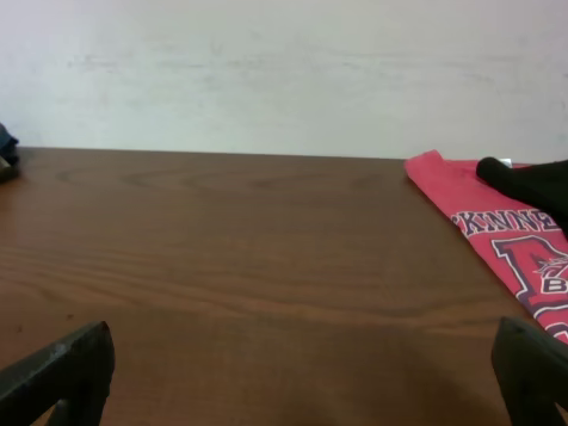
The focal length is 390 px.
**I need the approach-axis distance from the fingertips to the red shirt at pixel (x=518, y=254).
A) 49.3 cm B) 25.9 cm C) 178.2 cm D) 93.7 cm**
B

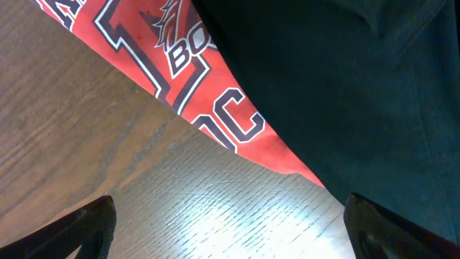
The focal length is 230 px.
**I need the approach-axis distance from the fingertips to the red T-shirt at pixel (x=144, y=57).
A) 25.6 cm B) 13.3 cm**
B

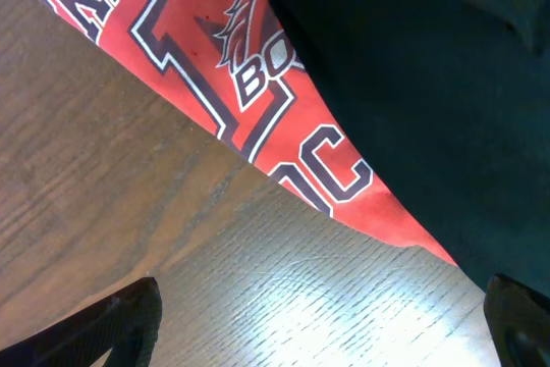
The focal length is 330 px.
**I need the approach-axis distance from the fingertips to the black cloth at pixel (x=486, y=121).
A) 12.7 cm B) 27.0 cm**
A

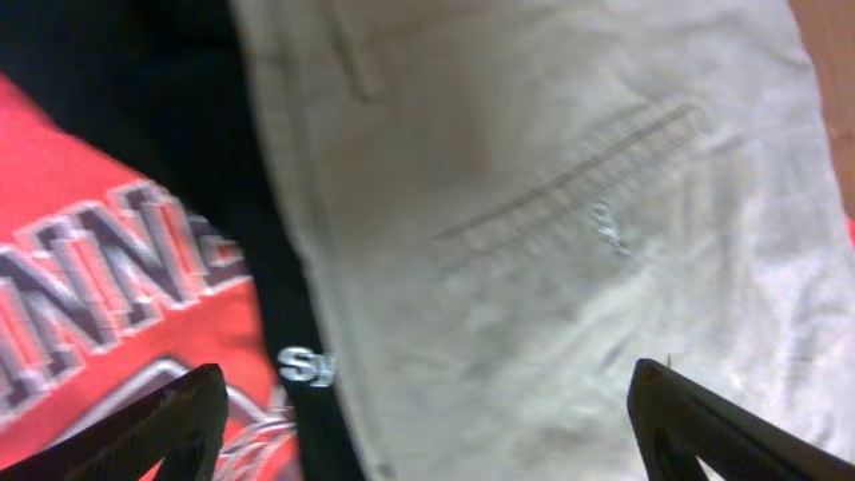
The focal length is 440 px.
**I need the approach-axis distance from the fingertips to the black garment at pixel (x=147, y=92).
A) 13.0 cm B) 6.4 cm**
B

